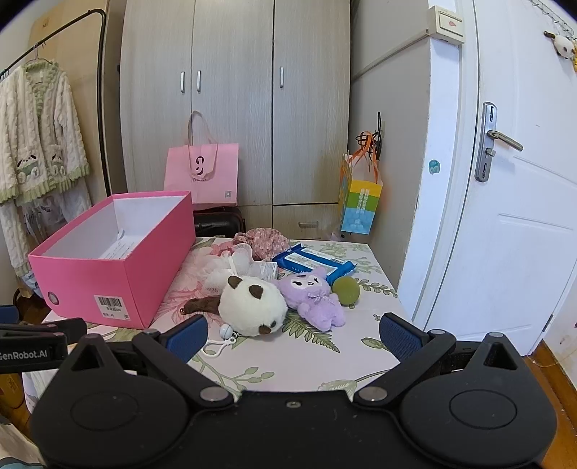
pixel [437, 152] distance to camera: 56 centimetres
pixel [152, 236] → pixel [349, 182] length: 67 centimetres
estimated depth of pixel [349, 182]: 85 centimetres
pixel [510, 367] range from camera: 6 centimetres
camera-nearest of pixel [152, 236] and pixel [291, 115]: pixel [152, 236]
